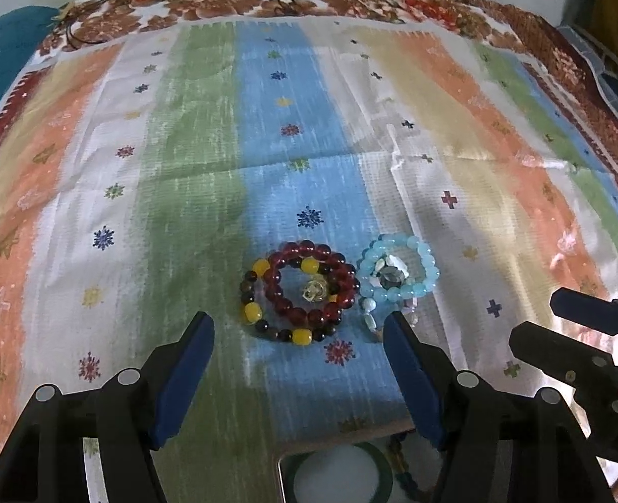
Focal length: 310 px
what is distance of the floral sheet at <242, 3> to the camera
Maybe 50cm.
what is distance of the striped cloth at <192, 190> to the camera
Maybe 27cm.
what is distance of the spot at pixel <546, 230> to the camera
Maybe 29cm.
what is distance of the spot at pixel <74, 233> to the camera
Maybe 23cm.
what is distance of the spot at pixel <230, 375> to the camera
Maybe 20cm.
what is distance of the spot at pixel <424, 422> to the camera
Maybe 8cm.
